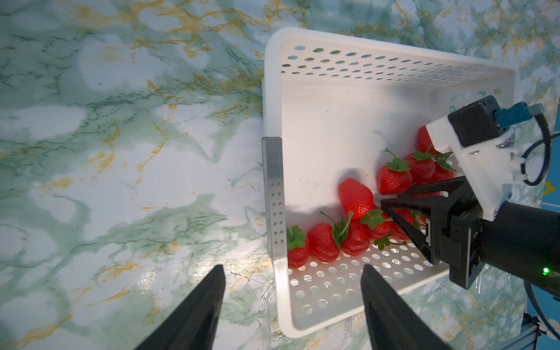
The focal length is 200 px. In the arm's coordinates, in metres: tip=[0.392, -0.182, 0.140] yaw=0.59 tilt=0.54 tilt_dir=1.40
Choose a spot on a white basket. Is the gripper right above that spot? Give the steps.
White basket: pixel (354, 95)
Where the gripper would land: (243, 205)
Gap right in the image ≈ 0.138 m
Gap up in the image ≈ 0.118 m
Image right, in the arm's axes = (cos(yaw), sin(yaw)) = (cos(0.59), sin(0.59)) = (0.831, 0.556)
Image up, in the arm's axes = (-sin(yaw), cos(yaw)) = (-0.556, 0.831)
Move = gap right × image right + gap up × image up = 0.138 × (0.831, 0.556) + 0.118 × (-0.556, 0.831) = (0.049, 0.175) m
Target = tip + move = (0.392, -0.182) + (0.049, 0.175) = (0.441, -0.007) m
Distance to move = √(0.049² + 0.175²) = 0.182 m
Lined up (within 0.02 m)? 0.182 ≥ 0.02, so no
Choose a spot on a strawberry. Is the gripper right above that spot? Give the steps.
Strawberry: pixel (354, 194)
Where the gripper would land: (243, 205)
Gap right in the image ≈ 0.124 m
Gap up in the image ≈ 0.006 m
Image right, in the arm's axes = (cos(yaw), sin(yaw)) = (cos(0.59), sin(0.59)) = (0.831, 0.556)
Image up, in the arm's axes = (-sin(yaw), cos(yaw)) = (-0.556, 0.831)
Move = gap right × image right + gap up × image up = 0.124 × (0.831, 0.556) + 0.006 × (-0.556, 0.831) = (0.100, 0.074) m
Target = tip + move = (0.392, -0.182) + (0.100, 0.074) = (0.492, -0.108) m
Distance to move = √(0.100² + 0.074²) = 0.124 m
Lined up (within 0.02 m)? 0.124 ≥ 0.02, so no
